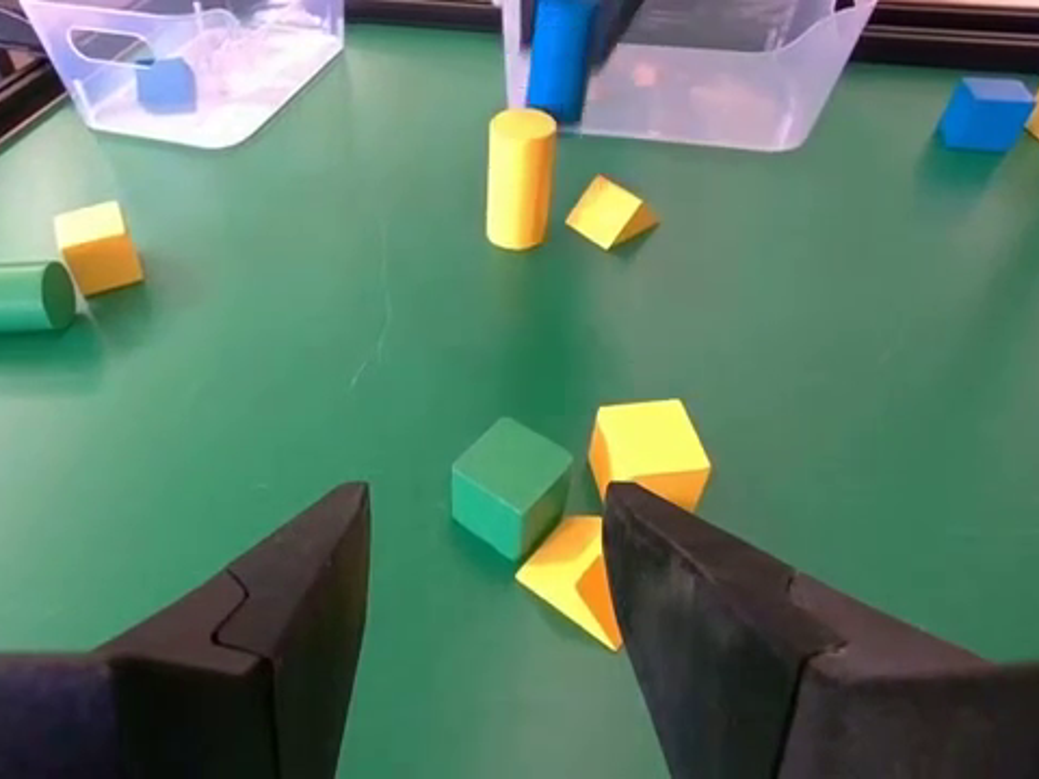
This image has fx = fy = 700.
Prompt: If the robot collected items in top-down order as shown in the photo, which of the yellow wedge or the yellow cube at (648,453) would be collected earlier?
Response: the yellow cube

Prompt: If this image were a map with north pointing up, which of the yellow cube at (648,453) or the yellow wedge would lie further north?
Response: the yellow cube

